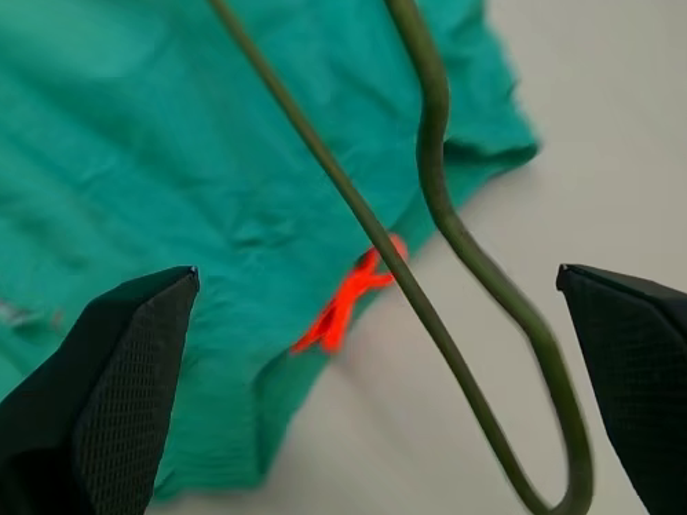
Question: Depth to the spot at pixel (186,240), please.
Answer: 7.2in

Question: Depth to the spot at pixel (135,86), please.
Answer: 7.2in

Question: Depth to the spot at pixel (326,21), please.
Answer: 9.3in

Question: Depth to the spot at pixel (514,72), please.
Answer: 12.0in

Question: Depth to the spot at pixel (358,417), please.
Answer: 7.4in

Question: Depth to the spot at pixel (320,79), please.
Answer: 8.9in

